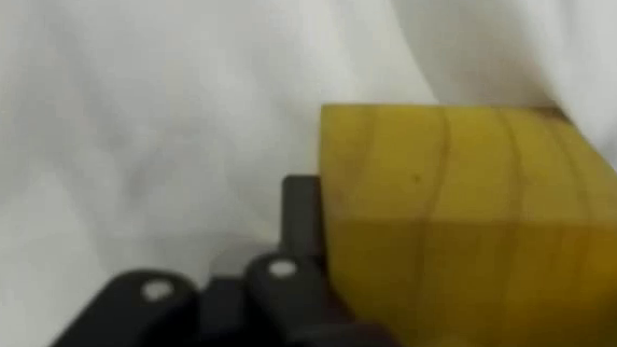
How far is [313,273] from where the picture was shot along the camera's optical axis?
123 millimetres

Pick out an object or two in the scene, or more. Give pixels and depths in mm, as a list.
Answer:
- yellow wooden block [475,273]: 131 mm
- rumpled white cloth [46,25]: 176 mm

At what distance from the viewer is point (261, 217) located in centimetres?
19.1

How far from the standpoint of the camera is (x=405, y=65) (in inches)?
7.43

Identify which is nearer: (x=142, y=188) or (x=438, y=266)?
(x=438, y=266)

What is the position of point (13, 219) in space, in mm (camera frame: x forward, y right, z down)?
(188, -70, 11)

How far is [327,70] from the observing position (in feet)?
0.605

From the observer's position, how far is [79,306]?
0.632 feet

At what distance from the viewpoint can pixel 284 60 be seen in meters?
0.183

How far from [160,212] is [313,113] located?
44mm

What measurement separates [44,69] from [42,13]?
13 millimetres

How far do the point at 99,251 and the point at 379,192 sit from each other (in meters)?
0.084

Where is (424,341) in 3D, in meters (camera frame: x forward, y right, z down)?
(0.135, 0.020, 0.028)

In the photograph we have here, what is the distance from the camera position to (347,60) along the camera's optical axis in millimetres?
185

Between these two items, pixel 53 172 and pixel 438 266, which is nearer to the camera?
pixel 438 266

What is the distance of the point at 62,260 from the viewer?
0.191 meters

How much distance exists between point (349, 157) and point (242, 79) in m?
0.047
